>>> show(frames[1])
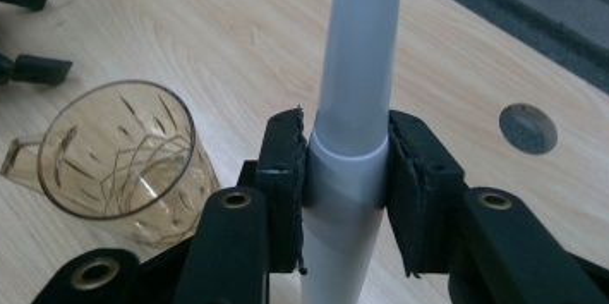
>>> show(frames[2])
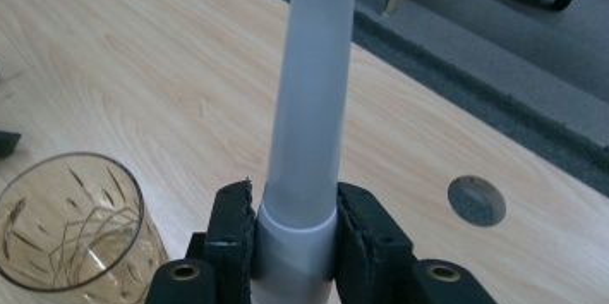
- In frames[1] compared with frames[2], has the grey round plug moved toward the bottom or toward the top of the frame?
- Toward the top.
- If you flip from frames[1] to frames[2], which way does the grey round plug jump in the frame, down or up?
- Down.
